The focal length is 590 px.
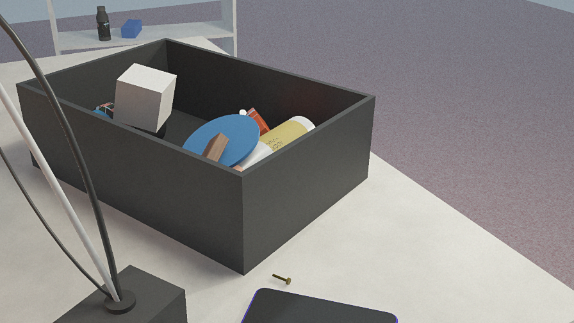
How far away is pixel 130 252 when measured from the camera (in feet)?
2.130

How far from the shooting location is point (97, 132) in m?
0.684

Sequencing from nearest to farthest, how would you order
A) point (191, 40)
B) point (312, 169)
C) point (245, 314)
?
point (245, 314) → point (312, 169) → point (191, 40)

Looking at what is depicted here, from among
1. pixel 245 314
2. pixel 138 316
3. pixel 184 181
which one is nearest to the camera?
pixel 138 316

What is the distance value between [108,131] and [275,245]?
0.750 ft

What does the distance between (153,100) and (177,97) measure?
23.0cm

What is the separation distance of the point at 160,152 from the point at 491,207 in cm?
205.9

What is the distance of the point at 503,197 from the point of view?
2501 millimetres

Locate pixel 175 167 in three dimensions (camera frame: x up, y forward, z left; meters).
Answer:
(-0.006, 0.618, 0.116)

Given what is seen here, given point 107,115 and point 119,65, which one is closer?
point 107,115

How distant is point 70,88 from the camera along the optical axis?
816mm

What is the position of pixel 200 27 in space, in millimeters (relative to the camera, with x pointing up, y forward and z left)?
(552, 2430, 355)

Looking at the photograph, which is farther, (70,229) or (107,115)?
(107,115)

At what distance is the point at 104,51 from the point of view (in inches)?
49.01

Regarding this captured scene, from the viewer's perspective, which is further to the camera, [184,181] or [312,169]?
[312,169]

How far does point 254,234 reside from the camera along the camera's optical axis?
0.611m

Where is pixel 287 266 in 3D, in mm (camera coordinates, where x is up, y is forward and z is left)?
(-113, 633, -1)

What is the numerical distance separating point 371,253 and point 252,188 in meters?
0.168

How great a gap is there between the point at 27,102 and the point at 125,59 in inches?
6.77

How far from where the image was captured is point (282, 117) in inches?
33.29

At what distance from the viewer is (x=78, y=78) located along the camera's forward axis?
32.37 inches

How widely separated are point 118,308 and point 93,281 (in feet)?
0.103

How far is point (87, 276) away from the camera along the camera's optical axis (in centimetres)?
50.3
